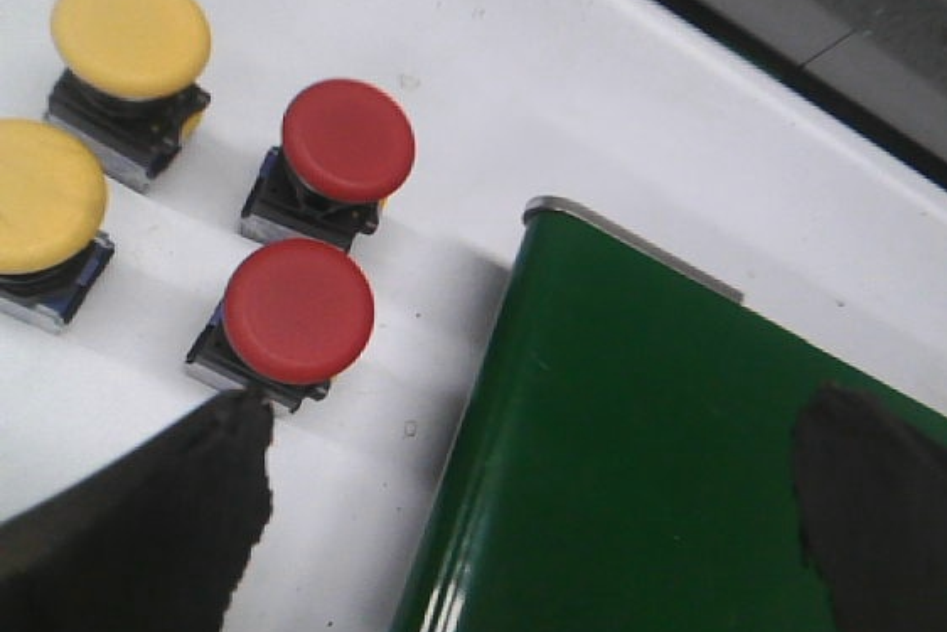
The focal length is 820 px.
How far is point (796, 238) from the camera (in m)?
0.409
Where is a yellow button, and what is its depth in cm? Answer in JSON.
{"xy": [128, 29], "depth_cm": 21.7}
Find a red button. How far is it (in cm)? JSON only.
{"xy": [297, 299], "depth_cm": 21.4}
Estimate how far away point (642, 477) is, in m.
0.251
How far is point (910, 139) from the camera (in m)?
0.464
